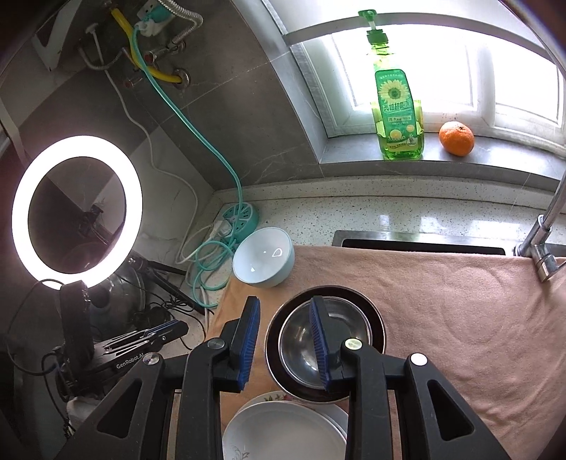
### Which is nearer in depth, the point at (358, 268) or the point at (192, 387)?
The point at (192, 387)

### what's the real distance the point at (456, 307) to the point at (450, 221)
About 186 millimeters

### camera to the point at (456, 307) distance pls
About 227 millimeters

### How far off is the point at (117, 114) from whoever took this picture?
About 328 millimeters

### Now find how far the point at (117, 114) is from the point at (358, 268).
About 614 millimeters

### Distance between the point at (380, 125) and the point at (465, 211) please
About 241 millimeters

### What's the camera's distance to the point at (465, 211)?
About 322 millimeters

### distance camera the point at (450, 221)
About 330 millimeters

